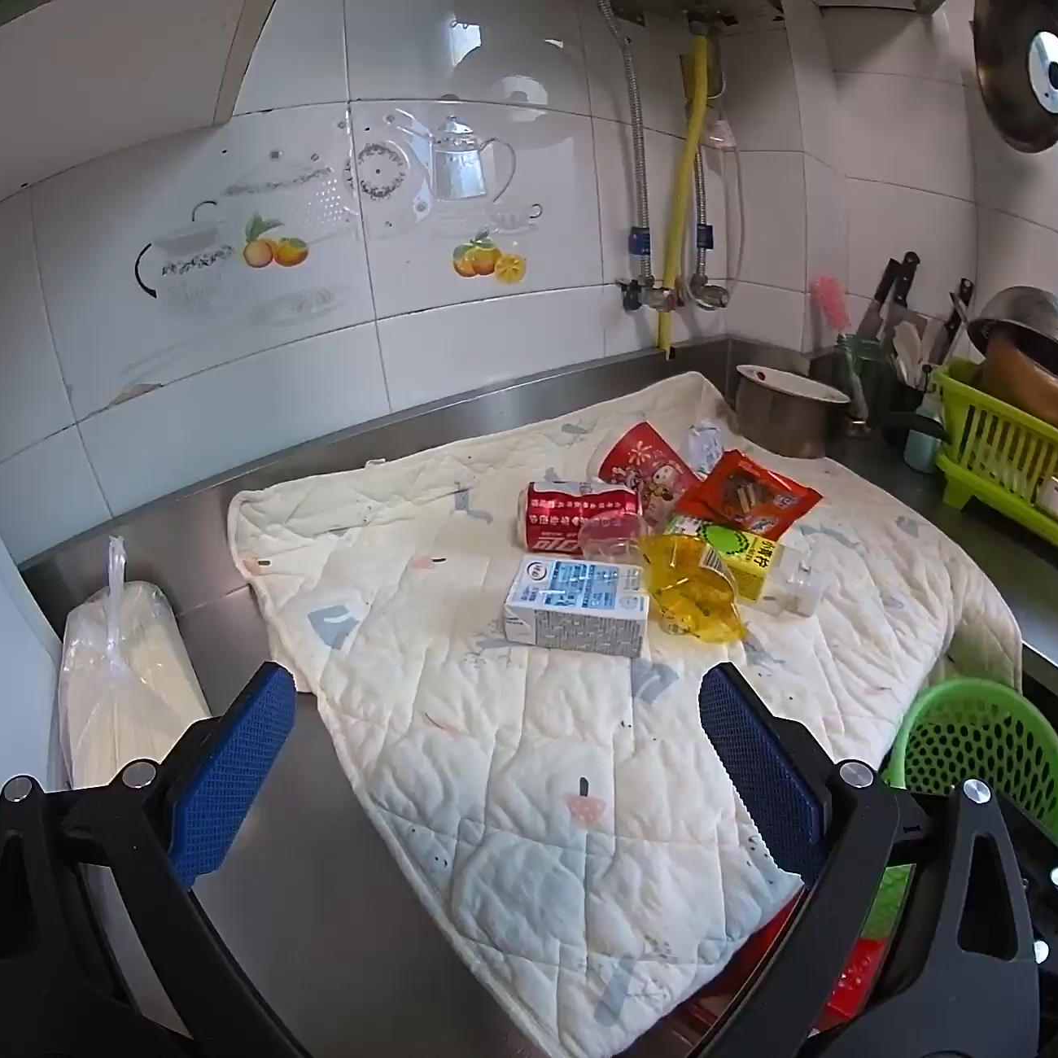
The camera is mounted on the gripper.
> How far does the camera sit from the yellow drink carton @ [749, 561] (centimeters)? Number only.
38.0
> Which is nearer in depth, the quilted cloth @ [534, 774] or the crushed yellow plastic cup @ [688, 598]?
quilted cloth
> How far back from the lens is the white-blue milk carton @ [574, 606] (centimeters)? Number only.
36.2
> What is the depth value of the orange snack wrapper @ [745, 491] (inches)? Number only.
15.1
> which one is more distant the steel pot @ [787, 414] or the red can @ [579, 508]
steel pot
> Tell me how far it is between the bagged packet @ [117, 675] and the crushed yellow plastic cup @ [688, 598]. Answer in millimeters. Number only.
446
